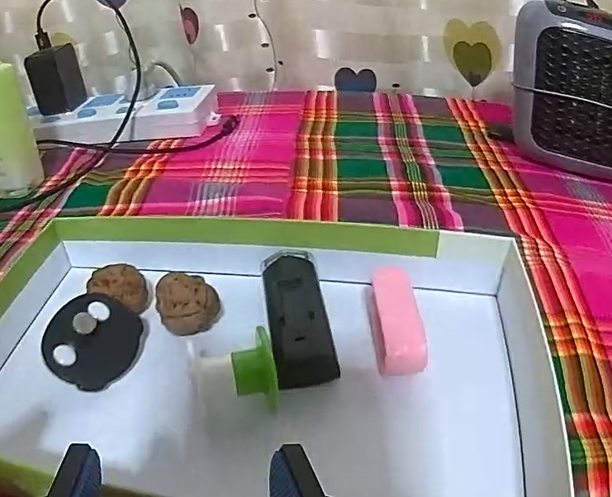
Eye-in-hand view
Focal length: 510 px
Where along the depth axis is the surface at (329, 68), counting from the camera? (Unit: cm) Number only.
52.0

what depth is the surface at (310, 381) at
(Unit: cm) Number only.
19.9

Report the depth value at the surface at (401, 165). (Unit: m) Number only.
0.372

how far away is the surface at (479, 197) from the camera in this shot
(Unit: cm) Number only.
33.5

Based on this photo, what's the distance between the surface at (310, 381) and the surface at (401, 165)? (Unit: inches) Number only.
8.6

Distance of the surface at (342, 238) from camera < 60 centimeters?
yep

